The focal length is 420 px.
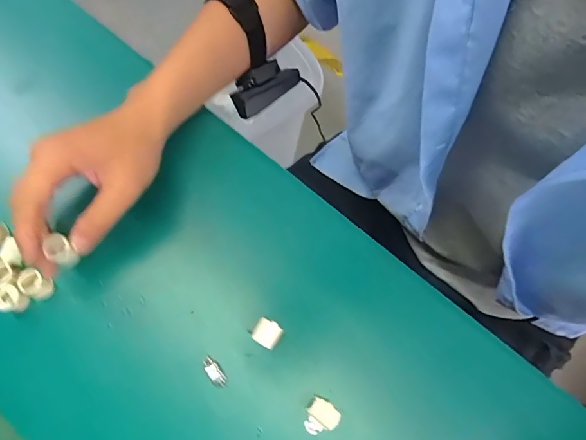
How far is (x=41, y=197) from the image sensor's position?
292mm

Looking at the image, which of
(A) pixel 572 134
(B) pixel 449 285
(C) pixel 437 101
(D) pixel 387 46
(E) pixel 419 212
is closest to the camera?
(A) pixel 572 134

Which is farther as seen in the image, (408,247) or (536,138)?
(408,247)

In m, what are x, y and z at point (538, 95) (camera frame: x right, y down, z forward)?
(0.144, -0.073, 0.255)

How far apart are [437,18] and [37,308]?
1.213 ft

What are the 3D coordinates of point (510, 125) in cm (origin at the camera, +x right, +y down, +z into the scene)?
(14.5, -6.3, 28.9)

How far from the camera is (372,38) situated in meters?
0.327

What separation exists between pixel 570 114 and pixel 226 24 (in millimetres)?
277

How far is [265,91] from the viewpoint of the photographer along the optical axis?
0.422 metres

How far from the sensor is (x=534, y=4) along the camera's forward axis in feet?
0.739

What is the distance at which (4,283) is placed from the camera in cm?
33.2

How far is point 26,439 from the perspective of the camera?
315 millimetres

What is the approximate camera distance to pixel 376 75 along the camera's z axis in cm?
35.0

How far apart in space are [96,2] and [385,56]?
0.870 metres

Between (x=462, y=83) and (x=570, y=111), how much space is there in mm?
62

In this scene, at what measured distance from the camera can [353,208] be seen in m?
0.525

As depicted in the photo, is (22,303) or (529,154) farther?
(22,303)

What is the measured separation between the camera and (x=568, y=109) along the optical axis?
0.810 ft

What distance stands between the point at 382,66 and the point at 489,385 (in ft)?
0.993

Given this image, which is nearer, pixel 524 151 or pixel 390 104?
pixel 524 151

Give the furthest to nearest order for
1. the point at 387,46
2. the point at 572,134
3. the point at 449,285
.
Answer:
the point at 449,285, the point at 387,46, the point at 572,134

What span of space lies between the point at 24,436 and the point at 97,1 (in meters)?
0.927

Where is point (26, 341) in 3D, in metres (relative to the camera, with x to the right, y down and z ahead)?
(-0.220, 0.100, 0.340)
